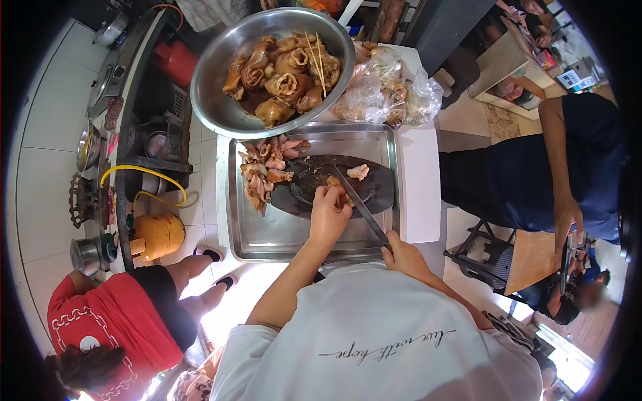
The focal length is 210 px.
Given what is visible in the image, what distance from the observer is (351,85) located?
0.384 metres

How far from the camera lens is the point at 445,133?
123.0 cm

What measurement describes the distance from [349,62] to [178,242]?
149.4cm

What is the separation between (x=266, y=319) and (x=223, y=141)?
44.5 cm

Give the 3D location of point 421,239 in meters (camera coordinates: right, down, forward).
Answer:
(0.263, 0.081, 0.487)

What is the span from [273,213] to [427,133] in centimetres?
46.0

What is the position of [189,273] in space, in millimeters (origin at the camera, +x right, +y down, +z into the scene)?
(-692, 342, 884)

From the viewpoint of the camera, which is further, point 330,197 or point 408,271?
point 330,197

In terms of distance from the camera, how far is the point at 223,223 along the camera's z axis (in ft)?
1.614

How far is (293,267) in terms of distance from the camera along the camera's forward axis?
37.3 cm

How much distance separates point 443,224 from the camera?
50.41 inches

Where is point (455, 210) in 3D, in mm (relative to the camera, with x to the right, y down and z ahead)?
(974, 11, 1246)

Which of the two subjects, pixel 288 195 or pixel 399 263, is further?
pixel 288 195

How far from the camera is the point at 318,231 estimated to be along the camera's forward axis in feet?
1.293

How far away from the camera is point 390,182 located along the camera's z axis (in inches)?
18.67

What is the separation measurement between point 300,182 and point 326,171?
0.066 metres

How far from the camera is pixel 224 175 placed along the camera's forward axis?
1.602 feet

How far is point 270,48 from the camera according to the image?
1.339ft

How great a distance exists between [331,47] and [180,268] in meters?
1.125

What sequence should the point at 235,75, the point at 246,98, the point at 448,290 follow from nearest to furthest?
the point at 448,290
the point at 235,75
the point at 246,98

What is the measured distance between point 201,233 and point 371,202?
49.46 inches

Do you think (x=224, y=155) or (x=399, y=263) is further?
(x=224, y=155)

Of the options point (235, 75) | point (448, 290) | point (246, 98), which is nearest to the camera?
point (448, 290)
